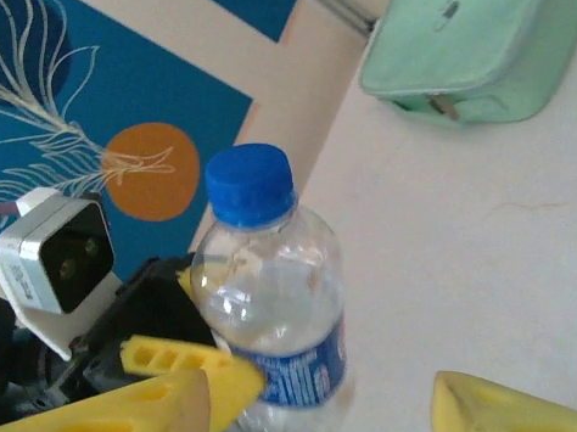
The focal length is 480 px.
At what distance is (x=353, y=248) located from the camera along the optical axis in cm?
68.7

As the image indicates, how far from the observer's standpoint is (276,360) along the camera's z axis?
0.189 meters

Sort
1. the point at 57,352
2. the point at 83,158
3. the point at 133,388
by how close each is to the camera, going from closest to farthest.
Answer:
the point at 133,388, the point at 57,352, the point at 83,158

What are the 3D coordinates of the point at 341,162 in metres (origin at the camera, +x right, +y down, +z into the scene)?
(0.088, -0.088, 0.791)

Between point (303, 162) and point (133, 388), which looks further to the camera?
point (303, 162)

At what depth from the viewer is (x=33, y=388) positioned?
0.265 meters

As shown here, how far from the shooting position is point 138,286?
25.7 centimetres

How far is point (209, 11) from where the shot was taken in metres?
0.791

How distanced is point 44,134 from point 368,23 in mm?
598

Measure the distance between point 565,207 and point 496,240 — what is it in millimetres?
77

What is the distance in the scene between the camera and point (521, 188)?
1.632 ft

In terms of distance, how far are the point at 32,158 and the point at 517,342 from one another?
26.71 inches

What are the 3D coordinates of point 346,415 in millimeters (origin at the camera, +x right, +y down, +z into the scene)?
(72, 246, 582)

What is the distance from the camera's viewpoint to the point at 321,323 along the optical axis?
183mm

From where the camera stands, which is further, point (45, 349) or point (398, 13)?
point (398, 13)

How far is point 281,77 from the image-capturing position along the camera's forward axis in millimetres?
874

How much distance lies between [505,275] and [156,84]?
588 mm

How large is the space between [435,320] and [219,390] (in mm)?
385

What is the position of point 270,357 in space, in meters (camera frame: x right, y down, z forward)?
(-0.007, 0.056, 0.189)

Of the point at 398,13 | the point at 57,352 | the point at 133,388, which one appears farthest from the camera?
the point at 398,13

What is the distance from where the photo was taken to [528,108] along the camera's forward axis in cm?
50.9

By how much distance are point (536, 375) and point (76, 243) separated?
0.396 meters

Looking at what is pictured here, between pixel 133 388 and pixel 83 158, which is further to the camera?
pixel 83 158
